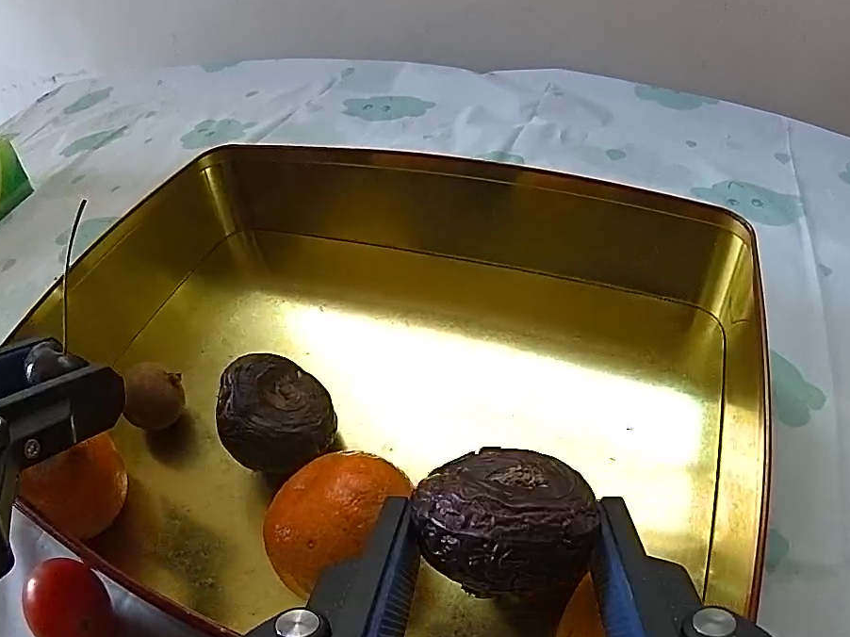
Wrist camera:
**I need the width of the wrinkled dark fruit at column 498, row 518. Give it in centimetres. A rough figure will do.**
4 cm

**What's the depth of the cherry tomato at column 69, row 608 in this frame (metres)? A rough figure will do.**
0.12 m

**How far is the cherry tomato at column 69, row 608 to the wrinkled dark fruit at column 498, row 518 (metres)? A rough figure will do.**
0.13 m

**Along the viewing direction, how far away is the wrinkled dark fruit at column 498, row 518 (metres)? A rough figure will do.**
0.10 m

